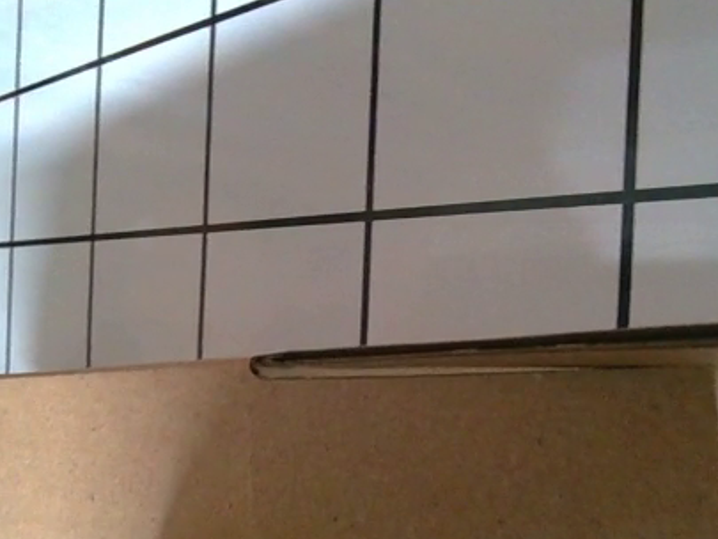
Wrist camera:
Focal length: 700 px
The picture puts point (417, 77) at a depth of 26.9cm.
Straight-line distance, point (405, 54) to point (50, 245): 26.9cm.
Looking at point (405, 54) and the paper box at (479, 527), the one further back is point (405, 54).
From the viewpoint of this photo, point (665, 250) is 20.7cm away.
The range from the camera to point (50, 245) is 43.1cm.
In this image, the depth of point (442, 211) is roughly 25.6cm.
